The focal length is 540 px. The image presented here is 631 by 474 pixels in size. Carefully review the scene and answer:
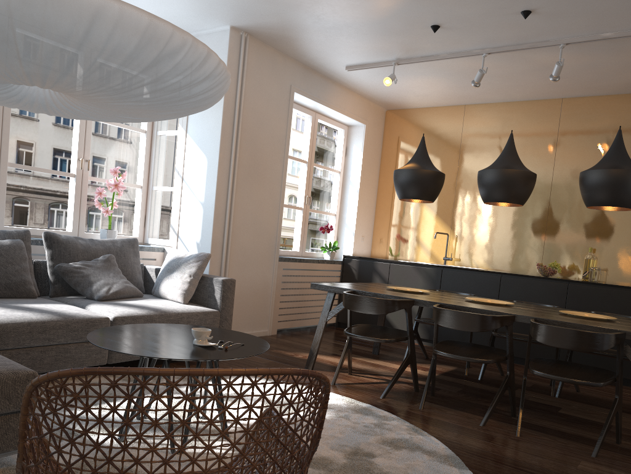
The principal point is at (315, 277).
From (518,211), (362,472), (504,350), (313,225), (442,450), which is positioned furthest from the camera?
(313,225)

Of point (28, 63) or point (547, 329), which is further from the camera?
point (547, 329)

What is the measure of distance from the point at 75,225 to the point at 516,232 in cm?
454

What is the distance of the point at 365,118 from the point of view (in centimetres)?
666

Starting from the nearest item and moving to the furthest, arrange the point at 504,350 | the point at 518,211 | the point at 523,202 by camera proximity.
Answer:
the point at 504,350 < the point at 523,202 < the point at 518,211

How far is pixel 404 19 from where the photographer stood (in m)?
4.24

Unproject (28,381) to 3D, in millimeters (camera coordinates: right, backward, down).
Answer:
(-1082, -2055, 388)

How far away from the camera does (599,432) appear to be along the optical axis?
338cm

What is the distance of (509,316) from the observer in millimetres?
3344

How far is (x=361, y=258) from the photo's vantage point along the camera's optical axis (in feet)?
21.1

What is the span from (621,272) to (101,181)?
5.12 m

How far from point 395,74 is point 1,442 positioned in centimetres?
490

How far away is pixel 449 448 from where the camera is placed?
2.84m

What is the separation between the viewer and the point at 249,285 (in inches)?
209

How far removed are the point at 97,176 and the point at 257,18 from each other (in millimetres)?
49876

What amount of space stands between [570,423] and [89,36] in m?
3.43

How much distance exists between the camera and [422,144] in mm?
4356

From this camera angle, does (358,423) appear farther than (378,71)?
No

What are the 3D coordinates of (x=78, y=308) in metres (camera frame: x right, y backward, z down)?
(-1.52, -3.49, 0.20)

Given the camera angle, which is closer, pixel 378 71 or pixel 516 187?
pixel 516 187

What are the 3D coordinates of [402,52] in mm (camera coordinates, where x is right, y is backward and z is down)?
(785, -4938, -2044)

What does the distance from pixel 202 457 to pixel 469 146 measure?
5.18 metres

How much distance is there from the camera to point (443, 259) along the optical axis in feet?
21.1
